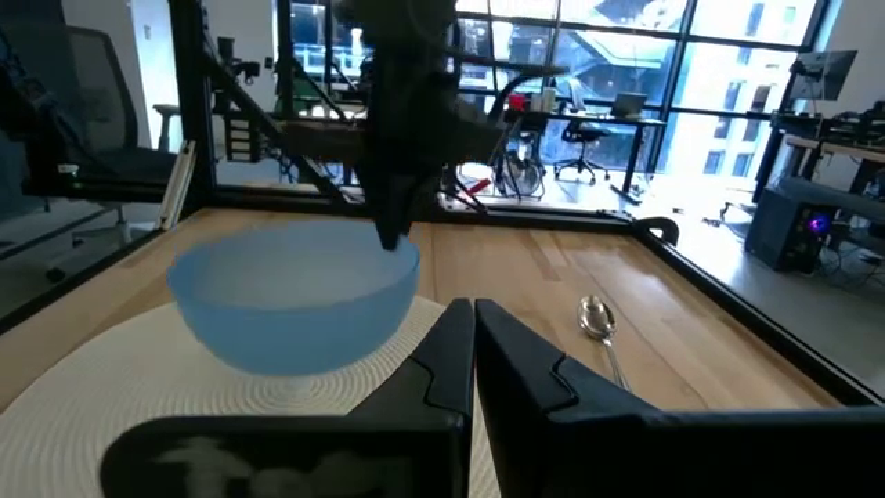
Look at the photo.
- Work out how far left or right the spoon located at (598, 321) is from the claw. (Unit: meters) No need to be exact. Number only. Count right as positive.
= 0.15
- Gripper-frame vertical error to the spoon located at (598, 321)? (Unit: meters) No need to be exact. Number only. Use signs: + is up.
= -0.18
